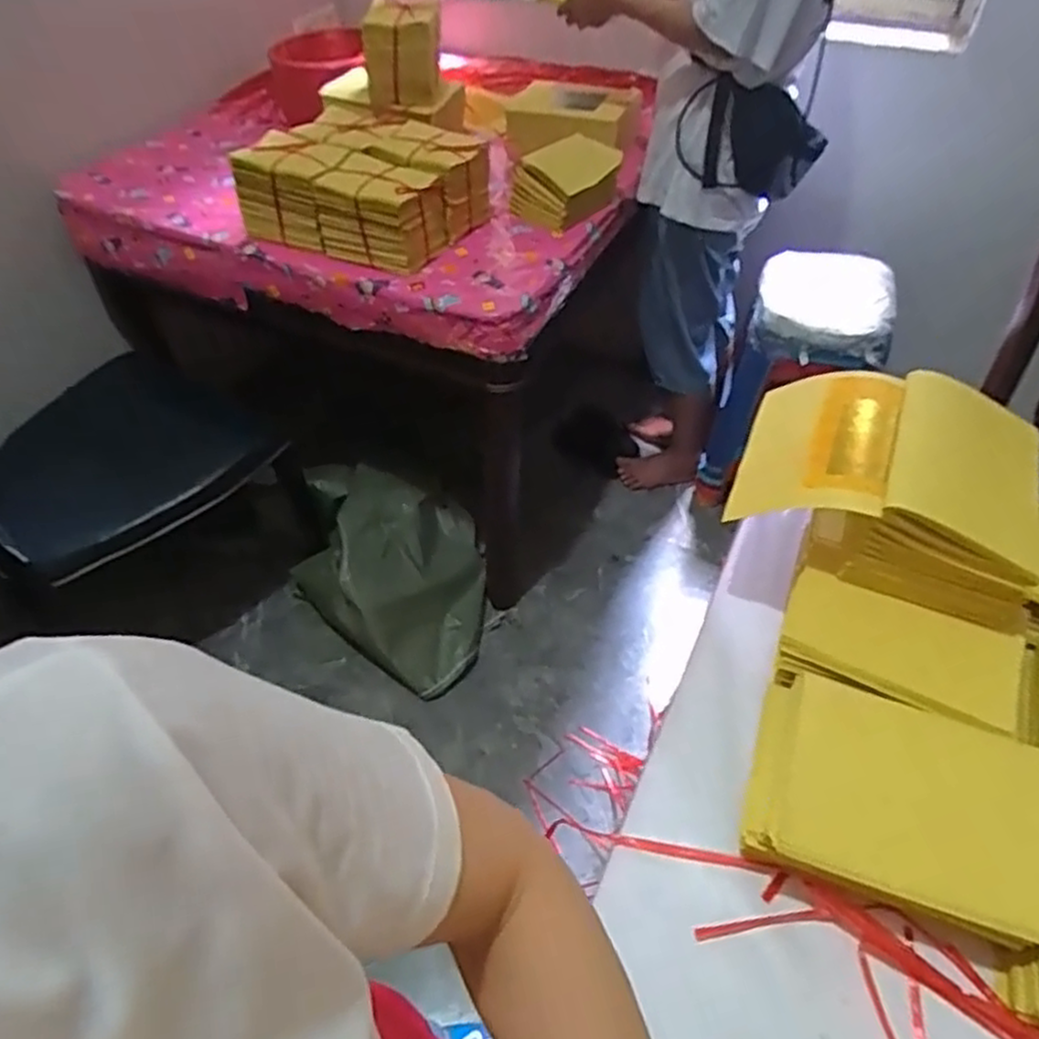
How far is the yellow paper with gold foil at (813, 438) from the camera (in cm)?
59.6
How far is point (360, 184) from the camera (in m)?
1.135
